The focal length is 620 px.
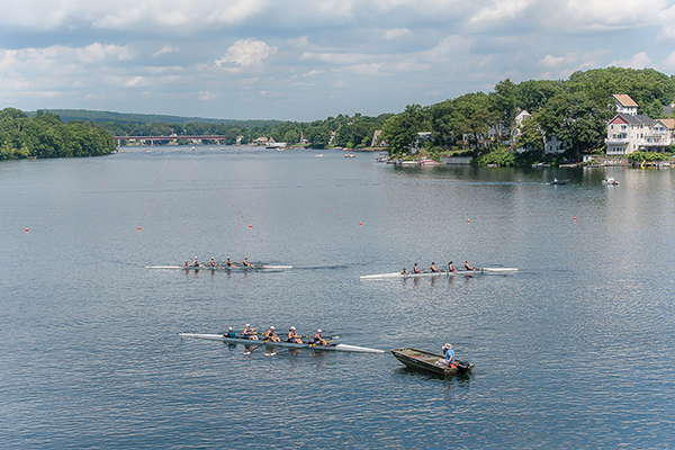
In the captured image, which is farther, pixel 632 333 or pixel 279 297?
pixel 279 297

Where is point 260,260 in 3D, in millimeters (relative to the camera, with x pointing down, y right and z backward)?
(3970, -8633, -69938)

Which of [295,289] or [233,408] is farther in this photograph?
[295,289]

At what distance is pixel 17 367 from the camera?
4166 cm

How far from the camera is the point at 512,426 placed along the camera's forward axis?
33.4m

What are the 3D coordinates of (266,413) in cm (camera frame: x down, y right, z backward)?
(1062, -403, -3519)

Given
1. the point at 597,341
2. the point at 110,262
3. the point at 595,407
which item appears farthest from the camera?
the point at 110,262

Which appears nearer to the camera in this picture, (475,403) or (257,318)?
(475,403)

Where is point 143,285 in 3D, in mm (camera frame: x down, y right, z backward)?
(5851, -18864, -60688)

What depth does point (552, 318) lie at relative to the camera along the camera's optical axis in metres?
49.1

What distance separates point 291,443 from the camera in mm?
32219

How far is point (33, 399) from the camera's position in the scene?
3725 centimetres

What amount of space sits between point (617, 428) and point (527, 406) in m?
4.69

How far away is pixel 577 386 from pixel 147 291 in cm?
3842

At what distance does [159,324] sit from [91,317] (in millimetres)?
6536

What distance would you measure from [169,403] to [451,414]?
16.3m

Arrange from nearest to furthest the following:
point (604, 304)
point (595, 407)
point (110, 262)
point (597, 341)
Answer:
point (595, 407)
point (597, 341)
point (604, 304)
point (110, 262)

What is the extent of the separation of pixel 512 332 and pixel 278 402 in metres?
19.2

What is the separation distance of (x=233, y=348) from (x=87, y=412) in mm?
11524

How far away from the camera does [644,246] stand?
73875mm

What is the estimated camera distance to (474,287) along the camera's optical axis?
192 ft

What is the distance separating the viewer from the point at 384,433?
33.1 meters

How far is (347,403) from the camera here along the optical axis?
36.2 metres
